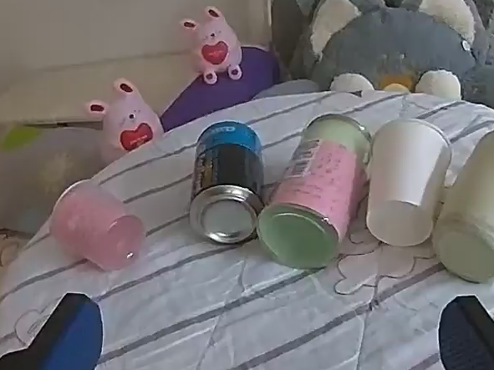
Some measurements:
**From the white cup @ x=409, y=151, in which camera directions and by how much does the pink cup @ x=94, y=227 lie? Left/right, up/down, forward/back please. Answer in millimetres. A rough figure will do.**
Left 255 millimeters, down 62 millimeters, forward 19 millimeters

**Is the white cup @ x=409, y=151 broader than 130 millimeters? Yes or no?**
No

